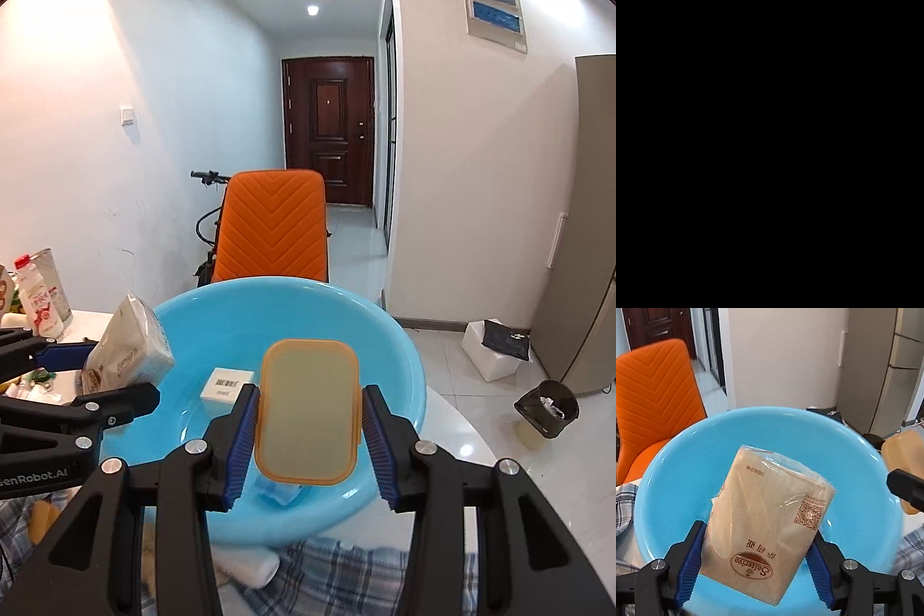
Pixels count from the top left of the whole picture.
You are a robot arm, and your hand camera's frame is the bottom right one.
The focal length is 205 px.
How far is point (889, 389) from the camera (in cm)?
116.8
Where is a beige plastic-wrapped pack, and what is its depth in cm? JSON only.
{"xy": [770, 533], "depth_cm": 9.9}
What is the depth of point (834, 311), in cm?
111.5
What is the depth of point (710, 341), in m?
2.30
